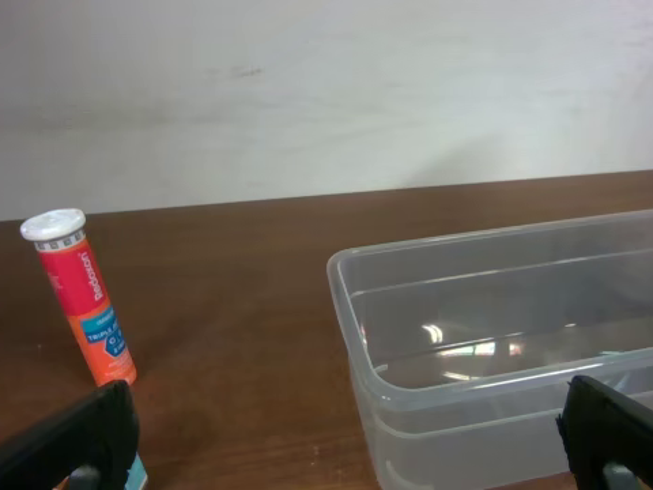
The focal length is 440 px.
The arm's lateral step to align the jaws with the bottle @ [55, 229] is 17.5 cm to the left.
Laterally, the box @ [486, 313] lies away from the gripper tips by 10.3 cm to the right.
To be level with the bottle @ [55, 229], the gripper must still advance 16.2 cm.
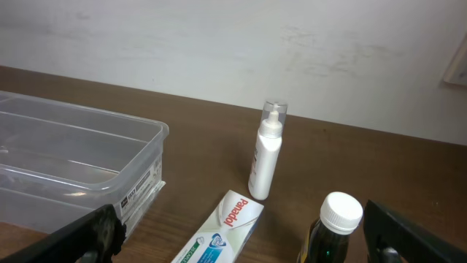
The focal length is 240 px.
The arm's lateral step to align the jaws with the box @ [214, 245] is 1.8 cm to the left.
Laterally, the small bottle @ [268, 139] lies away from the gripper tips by 4.5 cm to the right.
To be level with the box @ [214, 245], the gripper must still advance 10.0 cm.
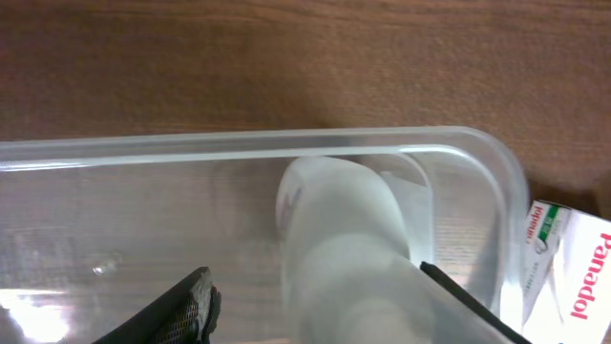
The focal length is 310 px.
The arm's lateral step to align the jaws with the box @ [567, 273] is 13.8 cm to the right.
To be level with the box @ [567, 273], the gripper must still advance 5.3 cm.
